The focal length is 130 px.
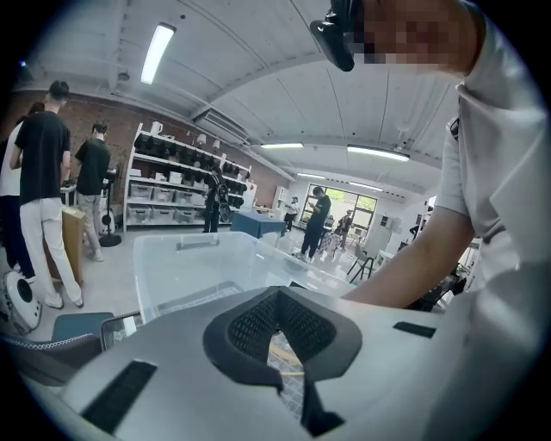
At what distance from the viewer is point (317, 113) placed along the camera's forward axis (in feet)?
6.208

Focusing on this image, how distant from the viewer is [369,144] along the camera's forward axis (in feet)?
6.961

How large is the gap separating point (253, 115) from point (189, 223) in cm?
289.3

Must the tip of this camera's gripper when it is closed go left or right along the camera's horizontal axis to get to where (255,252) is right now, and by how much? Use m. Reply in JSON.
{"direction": "left", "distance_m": 0.094}

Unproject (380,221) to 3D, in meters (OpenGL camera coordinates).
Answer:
(4.165, -0.055, -4.282)

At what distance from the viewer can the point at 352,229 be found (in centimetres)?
480.2

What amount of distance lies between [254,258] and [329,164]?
14.669 feet

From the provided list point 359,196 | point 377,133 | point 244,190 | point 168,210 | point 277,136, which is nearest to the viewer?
point 377,133

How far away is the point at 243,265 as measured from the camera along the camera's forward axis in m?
0.567

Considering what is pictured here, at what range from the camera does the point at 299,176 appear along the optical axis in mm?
5107

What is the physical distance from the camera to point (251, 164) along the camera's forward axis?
4488 millimetres

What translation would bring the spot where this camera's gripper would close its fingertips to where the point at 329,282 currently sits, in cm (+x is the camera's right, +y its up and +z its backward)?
(16.6, -14.9, -26.7)

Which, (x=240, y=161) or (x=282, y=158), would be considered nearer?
(x=240, y=161)

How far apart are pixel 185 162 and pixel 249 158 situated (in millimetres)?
2402

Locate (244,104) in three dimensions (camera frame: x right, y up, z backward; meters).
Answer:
(-0.623, 2.319, -2.042)

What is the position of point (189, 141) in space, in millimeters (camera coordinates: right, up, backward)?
(-1967, 1818, -2395)

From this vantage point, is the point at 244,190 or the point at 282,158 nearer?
the point at 244,190

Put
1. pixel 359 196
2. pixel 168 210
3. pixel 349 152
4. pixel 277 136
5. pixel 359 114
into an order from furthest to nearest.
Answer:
1. pixel 359 196
2. pixel 277 136
3. pixel 349 152
4. pixel 168 210
5. pixel 359 114

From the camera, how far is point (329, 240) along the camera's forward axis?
3.333m

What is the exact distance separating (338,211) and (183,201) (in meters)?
5.208

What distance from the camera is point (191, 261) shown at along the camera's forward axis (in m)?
0.420

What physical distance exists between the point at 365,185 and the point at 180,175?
5.457 meters

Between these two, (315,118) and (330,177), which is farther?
(330,177)

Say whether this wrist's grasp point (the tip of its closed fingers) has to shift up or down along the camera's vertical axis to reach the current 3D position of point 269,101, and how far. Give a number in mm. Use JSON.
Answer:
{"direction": "up", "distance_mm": 2205}

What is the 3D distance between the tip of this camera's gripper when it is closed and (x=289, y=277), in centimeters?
37.5

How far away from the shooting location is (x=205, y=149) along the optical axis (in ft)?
9.838

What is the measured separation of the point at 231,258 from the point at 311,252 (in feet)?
8.428
